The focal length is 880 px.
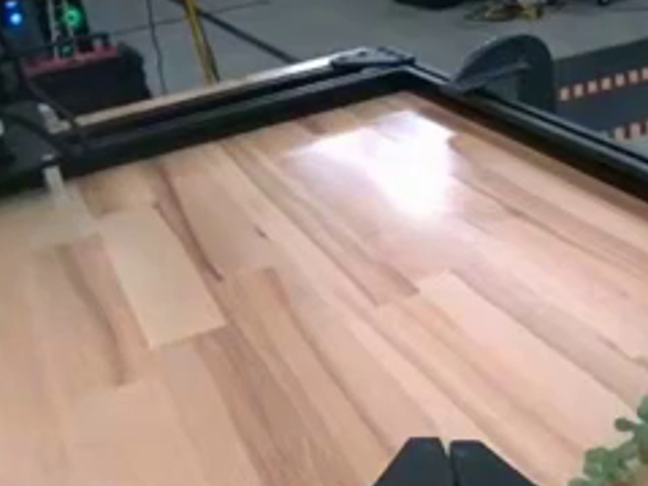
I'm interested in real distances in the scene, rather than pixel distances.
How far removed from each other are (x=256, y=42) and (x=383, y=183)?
4461mm

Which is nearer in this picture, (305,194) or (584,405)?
(584,405)

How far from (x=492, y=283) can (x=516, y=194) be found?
0.389 ft

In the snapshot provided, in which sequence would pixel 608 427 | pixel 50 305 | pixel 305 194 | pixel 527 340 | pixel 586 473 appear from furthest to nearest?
pixel 305 194
pixel 50 305
pixel 527 340
pixel 608 427
pixel 586 473

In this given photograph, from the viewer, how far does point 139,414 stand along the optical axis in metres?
0.395

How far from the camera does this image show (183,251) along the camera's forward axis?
0.551m

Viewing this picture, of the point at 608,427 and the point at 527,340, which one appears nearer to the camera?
the point at 608,427

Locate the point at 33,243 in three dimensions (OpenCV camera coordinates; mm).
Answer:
(-194, 1, 604)

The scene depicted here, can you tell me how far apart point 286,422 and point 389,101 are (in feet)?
1.484

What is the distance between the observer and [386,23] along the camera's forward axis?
5062 millimetres

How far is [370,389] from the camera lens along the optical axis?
0.384m

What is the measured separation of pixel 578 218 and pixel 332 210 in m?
0.157

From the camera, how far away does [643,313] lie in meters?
0.405

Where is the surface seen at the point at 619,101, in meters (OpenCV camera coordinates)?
(1.155, -0.546, 3.422)

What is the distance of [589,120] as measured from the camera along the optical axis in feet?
10.786

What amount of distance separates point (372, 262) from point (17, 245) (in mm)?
256

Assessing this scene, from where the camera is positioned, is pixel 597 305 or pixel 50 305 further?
pixel 50 305

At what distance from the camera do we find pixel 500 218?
52.5cm

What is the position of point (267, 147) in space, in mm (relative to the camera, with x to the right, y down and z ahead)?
(-44, -74, 708)

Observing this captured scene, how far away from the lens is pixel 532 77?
72.2 centimetres

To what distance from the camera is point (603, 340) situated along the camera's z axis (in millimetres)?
390

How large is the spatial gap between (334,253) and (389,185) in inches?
3.88

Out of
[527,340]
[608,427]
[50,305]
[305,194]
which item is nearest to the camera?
[608,427]
